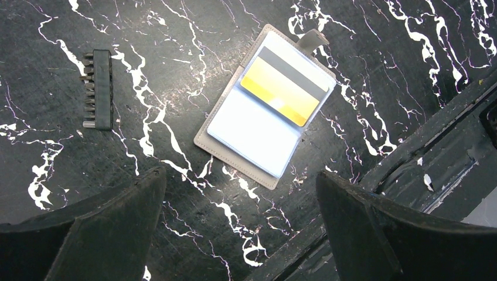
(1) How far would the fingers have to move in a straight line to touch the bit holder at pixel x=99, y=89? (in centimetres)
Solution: approx. 17.8 centimeters
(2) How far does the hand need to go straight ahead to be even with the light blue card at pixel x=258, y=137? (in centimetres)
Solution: approx. 9.5 centimeters
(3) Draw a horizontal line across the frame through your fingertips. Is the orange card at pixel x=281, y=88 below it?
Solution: no
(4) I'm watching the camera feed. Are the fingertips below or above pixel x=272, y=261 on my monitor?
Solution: above
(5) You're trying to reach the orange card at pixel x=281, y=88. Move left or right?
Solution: right
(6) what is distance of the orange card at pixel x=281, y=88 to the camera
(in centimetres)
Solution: approx. 27.7 centimeters
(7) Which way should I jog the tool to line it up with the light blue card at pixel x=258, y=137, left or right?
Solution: right
